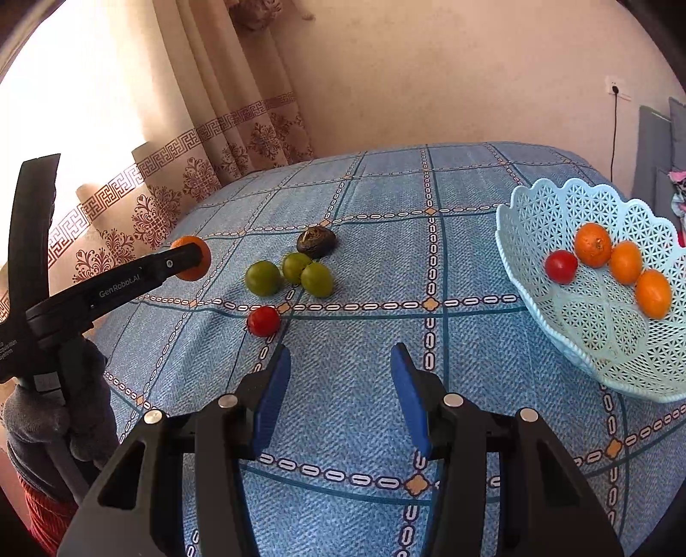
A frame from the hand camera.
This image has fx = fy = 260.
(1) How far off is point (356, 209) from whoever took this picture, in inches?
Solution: About 12 in
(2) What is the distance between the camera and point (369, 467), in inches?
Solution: About 5 in
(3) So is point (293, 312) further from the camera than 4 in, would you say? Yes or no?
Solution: Yes
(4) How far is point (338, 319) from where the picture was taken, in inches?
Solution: About 8 in
